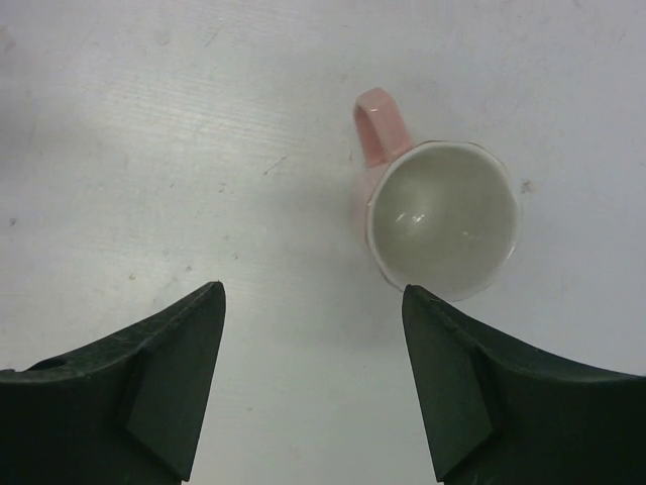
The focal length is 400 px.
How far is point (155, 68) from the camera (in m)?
0.279
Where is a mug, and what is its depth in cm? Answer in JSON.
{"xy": [411, 184], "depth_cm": 30.8}
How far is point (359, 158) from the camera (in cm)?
30.2
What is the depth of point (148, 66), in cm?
27.8
